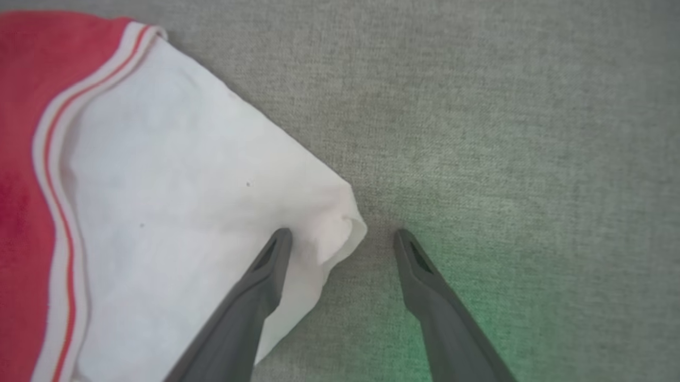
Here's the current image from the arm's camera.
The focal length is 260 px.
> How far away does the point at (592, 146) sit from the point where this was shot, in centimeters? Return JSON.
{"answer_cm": 9.1}
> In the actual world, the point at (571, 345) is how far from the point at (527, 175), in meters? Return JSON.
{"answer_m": 0.063}
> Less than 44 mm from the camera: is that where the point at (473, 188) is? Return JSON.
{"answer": false}
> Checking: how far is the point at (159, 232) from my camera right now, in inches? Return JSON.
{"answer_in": 4.0}
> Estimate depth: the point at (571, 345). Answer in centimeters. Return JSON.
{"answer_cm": 8.9}
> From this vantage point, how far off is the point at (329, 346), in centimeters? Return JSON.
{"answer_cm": 9.8}
